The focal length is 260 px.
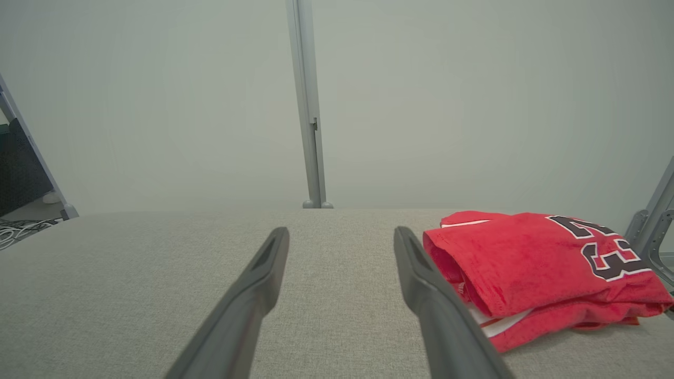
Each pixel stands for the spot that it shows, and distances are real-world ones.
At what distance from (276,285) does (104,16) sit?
3.402ft

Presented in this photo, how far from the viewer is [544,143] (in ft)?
2.247

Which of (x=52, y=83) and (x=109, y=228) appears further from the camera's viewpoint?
(x=52, y=83)

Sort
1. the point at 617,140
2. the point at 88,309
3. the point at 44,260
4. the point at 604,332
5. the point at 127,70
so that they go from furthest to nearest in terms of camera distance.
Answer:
the point at 127,70 → the point at 617,140 → the point at 44,260 → the point at 88,309 → the point at 604,332

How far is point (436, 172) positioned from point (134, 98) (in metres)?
0.950

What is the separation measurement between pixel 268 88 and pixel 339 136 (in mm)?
242

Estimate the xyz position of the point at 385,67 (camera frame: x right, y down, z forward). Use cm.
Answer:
(13.3, -36.4, 66.1)

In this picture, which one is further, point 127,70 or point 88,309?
point 127,70

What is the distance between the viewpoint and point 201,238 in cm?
43.6

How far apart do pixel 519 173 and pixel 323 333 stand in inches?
29.68

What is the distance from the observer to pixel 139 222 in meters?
0.529

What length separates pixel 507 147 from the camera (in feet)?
2.308

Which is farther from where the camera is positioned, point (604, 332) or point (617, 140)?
point (617, 140)

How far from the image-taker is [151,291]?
325mm

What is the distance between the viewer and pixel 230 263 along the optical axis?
1.199 ft

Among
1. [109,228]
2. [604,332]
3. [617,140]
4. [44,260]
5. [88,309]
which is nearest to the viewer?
[604,332]

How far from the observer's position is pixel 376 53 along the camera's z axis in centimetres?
65.2

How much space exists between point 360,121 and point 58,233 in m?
0.752

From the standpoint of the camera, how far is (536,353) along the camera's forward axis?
0.232m

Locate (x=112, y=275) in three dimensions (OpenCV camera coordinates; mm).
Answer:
(-314, 96, 360)

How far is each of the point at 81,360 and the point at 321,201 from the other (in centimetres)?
67.5

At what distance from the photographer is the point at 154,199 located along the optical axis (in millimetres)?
949

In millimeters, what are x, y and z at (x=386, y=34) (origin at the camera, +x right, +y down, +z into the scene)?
(130, -429, 631)
